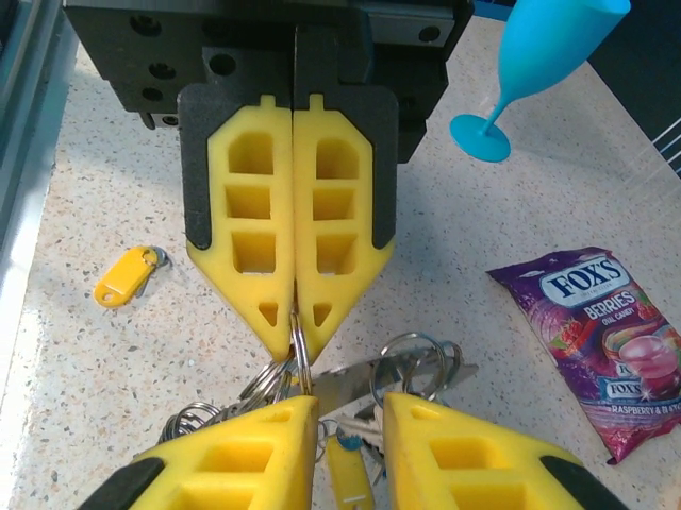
Prompt: If you cut the photo vertically between the yellow-tagged key located at column 347, row 472 and the purple snack packet located at column 596, row 340, would the purple snack packet located at column 596, row 340 be on the left-hand piece?
Options: yes | no
Response: no

Prompt: With x increasing to the right across the image, is the x-coordinate of the yellow-tagged key located at column 347, row 472 greater than that of the purple snack packet located at column 596, row 340?
Options: no | yes
Response: no

